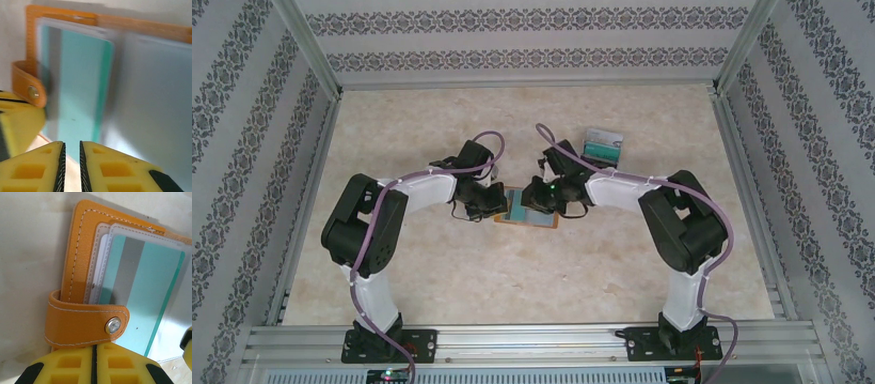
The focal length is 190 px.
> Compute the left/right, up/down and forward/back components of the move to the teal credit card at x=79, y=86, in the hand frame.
right by 0.1 in, up by 0.8 in and forward by 1.1 in
